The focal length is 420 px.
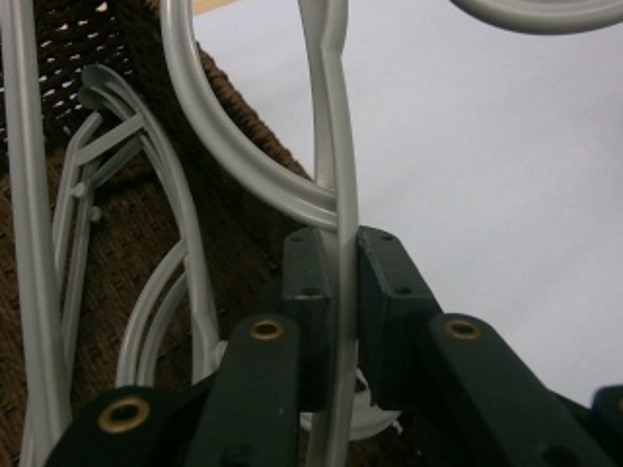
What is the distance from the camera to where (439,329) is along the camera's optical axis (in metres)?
0.068

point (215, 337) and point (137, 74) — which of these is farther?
point (137, 74)

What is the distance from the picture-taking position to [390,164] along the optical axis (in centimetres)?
33.1

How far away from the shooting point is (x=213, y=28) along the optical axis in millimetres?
370

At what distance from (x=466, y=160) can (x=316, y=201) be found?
0.291 m

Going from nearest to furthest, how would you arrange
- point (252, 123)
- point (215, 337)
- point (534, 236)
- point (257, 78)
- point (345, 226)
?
point (345, 226)
point (252, 123)
point (215, 337)
point (534, 236)
point (257, 78)

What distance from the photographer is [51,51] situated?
257 millimetres

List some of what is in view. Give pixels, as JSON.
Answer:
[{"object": "white hanger", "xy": [333, 164]}]

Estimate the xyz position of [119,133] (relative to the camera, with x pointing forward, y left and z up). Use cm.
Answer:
(25.5, 11.7, 6.1)

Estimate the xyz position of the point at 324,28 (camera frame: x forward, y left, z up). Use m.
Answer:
(0.095, -0.003, 0.046)

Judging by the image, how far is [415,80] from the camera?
0.376m

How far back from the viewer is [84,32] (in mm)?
261

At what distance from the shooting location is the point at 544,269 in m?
0.310

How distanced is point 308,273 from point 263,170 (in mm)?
25

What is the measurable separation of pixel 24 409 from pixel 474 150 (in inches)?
13.93

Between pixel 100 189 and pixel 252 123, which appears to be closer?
pixel 252 123

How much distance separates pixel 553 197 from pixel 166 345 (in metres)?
0.309

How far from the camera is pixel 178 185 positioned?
248 mm
